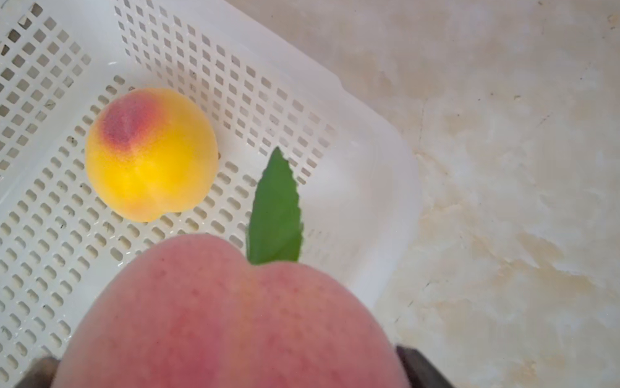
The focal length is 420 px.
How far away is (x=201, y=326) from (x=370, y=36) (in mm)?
293

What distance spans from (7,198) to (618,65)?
454 mm

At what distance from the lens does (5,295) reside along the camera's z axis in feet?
0.879

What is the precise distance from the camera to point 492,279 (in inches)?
12.30

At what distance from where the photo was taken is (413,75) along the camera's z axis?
32.4cm

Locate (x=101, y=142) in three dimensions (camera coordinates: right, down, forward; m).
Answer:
(-0.120, -0.027, 0.219)

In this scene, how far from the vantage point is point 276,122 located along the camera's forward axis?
9.77 inches

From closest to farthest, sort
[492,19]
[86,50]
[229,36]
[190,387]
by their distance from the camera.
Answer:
[190,387], [229,36], [86,50], [492,19]

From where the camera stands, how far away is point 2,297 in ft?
0.874

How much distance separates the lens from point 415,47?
327mm

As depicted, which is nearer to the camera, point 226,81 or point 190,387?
point 190,387

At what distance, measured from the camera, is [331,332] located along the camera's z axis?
8.1cm

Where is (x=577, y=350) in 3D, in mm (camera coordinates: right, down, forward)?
(161, 88, 313)

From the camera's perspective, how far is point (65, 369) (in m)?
0.075

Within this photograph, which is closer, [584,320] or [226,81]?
[226,81]

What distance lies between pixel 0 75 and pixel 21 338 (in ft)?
0.551

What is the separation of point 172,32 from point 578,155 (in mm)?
287

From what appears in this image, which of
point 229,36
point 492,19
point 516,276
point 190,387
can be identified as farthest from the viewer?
point 492,19

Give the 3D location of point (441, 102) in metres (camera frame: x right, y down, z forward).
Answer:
(0.092, -0.064, 0.324)

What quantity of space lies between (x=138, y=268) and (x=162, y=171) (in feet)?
0.510

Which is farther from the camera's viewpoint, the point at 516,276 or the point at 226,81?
the point at 516,276

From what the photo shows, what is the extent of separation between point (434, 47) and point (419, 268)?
15.2 centimetres

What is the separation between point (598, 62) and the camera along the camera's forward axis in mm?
339
